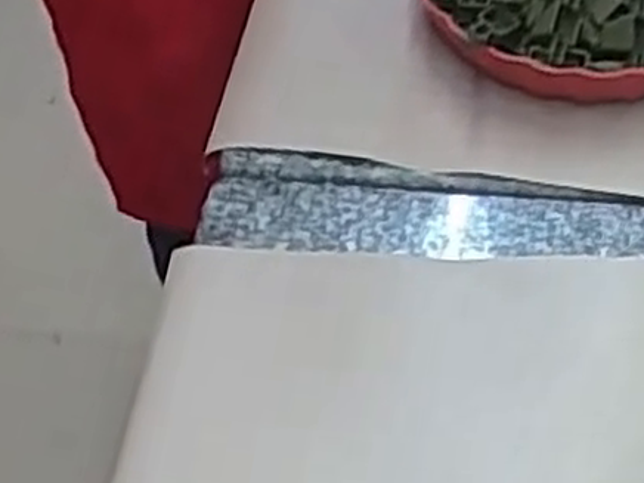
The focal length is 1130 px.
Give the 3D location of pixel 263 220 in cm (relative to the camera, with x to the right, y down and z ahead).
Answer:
(-3.5, -1.2, 69.4)

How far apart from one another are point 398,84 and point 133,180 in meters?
0.298

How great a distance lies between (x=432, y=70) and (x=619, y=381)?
0.901ft

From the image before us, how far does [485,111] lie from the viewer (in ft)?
2.485

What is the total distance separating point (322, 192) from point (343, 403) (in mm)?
140

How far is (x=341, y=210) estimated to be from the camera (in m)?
0.694

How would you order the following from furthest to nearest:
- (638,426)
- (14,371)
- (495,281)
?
(14,371) → (495,281) → (638,426)

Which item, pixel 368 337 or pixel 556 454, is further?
pixel 368 337

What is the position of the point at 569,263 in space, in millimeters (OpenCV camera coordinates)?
(142, 13, 646)

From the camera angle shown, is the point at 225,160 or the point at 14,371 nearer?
the point at 225,160

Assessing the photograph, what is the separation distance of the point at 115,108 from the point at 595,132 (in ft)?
1.374

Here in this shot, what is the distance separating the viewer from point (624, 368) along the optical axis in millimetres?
595

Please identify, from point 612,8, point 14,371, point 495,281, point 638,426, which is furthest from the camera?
point 14,371

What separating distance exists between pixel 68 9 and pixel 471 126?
370mm

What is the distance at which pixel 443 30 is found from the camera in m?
0.733

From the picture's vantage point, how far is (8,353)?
1633 mm

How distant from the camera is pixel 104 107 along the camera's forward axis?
0.975 meters

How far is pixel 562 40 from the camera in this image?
0.701 m

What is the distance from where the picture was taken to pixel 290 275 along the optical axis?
0.668m

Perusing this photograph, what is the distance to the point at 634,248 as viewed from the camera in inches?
25.99

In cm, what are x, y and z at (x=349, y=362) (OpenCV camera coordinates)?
(1.6, 6.9, 64.4)

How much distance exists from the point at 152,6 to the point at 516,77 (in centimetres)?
34.4

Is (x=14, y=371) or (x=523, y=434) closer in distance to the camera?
(x=523, y=434)
